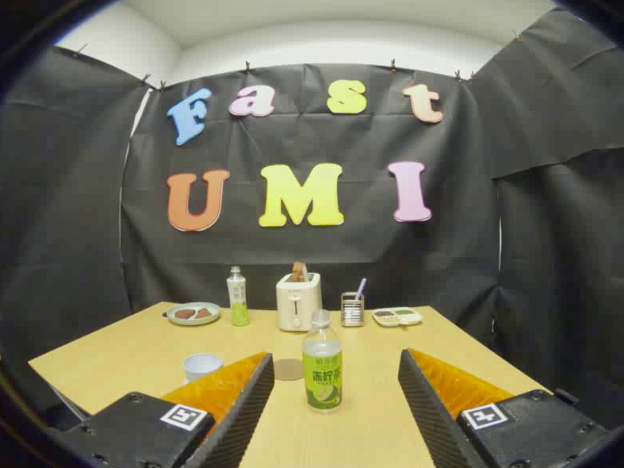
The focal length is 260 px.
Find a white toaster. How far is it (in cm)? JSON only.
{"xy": [299, 301], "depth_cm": 69.9}
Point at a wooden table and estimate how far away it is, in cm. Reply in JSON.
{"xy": [372, 435], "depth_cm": 26.7}
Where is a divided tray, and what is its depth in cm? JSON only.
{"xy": [397, 316], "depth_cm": 77.8}
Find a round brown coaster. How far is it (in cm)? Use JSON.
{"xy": [289, 369], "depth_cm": 48.7}
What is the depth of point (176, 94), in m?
0.94
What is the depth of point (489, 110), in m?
0.91
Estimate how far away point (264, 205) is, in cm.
100.6
